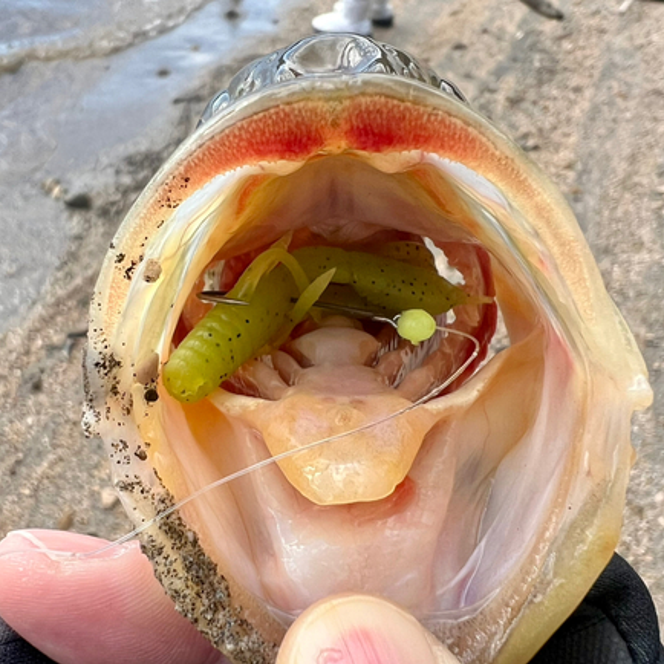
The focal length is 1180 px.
**Check whether the distance from the camera to the green soft plastic lure at pixel [294, 297] is below 0.1 m. Yes or no?**
no

**what depth is the spot at [245, 345] at**
0.151 m

**how far away is the fish at pixel [285, 410] from the camera in this shot**
0.152 m

**How far away does the spot at [268, 536] sit from the point where this was shot?**
0.154 m

**If I drew a straight line from the green soft plastic lure at pixel [294, 297] to the fish at pixel [285, 410], how long would it be?**
0.016 m

**How much is the distance from the spot at [554, 519] to the spot at [268, 536]?**
0.037 m

**Tell me how far it is between the spot at [245, 345] and the spot at [288, 536].**
0.025 m

